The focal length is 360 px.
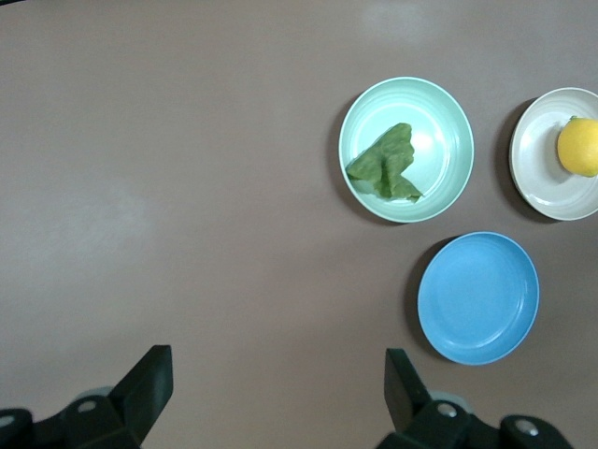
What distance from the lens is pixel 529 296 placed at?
1.822 ft

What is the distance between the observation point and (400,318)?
53.5 cm

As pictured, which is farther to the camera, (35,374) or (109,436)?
(35,374)

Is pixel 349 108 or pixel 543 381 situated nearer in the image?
pixel 349 108

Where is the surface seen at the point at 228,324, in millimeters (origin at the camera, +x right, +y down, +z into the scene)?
(-100, 130, 492)

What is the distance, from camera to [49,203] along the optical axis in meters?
0.448

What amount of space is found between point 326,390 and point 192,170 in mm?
360

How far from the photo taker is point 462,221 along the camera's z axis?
54.5 centimetres

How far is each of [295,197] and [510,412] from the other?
1.588ft

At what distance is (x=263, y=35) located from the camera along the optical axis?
18.97 inches

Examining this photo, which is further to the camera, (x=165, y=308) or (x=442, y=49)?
(x=442, y=49)

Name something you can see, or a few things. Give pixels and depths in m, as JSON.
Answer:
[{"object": "lettuce", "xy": [386, 166], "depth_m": 0.498}, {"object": "mint-green plate", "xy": [448, 140], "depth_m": 0.526}, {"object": "lemon", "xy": [579, 148], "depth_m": 0.518}]

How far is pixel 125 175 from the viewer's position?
461 millimetres

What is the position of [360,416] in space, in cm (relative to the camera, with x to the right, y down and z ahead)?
(8.6, 27.7, 53.1)

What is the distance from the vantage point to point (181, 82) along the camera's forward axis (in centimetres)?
46.8

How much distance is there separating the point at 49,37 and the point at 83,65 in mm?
48

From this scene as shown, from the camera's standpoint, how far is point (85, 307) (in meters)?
0.460

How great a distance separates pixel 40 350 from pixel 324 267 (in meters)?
0.380
